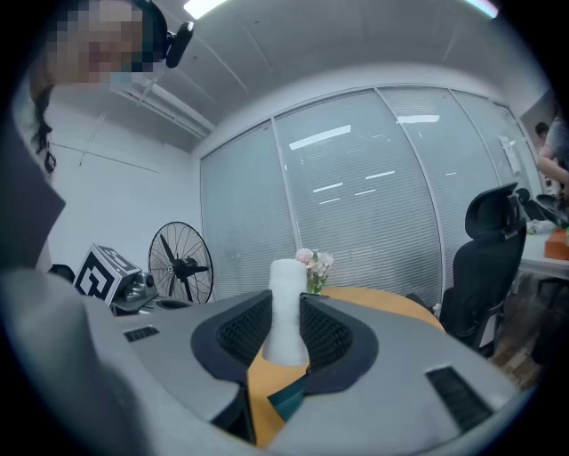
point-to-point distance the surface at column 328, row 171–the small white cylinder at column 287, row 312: 1.101 m.
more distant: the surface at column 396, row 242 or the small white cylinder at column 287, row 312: The surface at column 396, row 242.
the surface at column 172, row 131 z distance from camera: 1.444 m.
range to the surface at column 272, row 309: 0.104 m.
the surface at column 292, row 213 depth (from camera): 1.090 m.
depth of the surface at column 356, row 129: 0.930 m.
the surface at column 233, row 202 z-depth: 1.326 m.
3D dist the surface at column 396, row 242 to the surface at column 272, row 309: 1.085 m.
